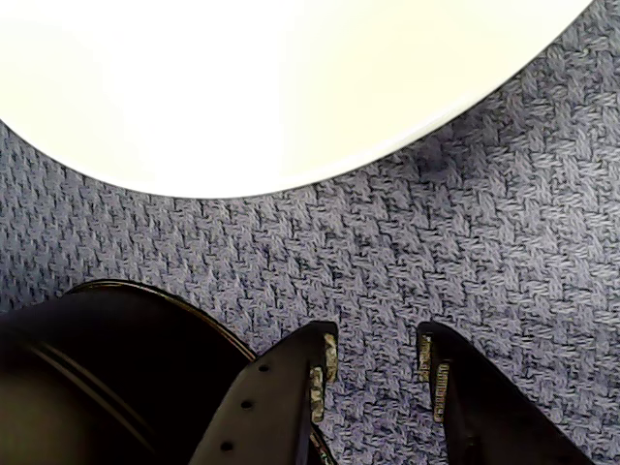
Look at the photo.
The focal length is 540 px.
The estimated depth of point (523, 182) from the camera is 12.4 centimeters.
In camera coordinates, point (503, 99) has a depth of 12.0 centimeters.
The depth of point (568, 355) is 13.0 centimeters.
